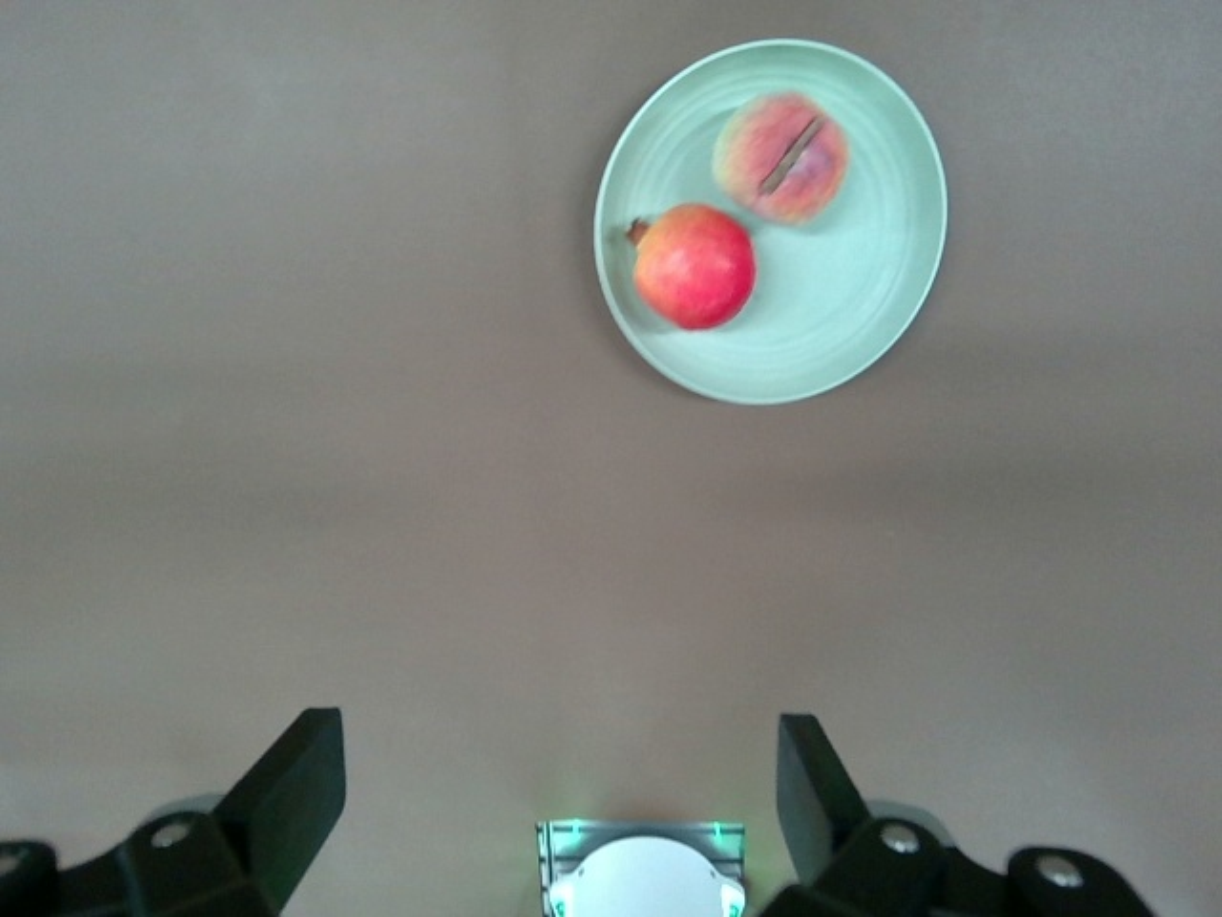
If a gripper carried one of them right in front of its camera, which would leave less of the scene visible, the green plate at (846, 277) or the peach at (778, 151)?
The green plate.
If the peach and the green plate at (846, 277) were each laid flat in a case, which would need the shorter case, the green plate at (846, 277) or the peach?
The peach.
